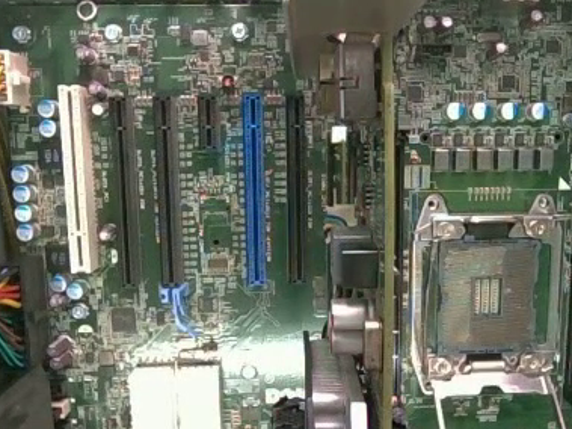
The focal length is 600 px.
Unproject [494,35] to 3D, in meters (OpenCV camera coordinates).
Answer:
(0.099, -0.085, 0.282)

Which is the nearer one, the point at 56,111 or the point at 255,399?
the point at 56,111

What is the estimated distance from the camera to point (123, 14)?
0.923ft

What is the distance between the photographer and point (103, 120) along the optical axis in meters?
0.28

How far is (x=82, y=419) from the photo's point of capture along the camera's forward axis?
300 millimetres

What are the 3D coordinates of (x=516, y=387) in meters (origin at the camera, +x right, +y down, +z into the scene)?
(0.115, 0.086, 0.288)

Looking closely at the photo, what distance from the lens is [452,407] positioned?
0.990 ft

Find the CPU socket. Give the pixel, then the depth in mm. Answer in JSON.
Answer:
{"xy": [486, 305], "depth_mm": 295}

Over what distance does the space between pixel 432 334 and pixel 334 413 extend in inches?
7.47

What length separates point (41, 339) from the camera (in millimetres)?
284

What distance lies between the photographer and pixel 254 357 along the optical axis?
0.30 m

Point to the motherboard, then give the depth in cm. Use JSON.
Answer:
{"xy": [206, 328], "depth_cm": 29.6}

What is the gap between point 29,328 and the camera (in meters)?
0.27

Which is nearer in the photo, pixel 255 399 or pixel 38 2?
pixel 38 2

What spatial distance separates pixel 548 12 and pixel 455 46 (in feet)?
0.16

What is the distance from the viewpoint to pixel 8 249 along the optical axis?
0.956 feet

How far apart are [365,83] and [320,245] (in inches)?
6.89

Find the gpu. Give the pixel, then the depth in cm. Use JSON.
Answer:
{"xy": [387, 311], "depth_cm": 12.1}

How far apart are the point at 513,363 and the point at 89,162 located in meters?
0.23
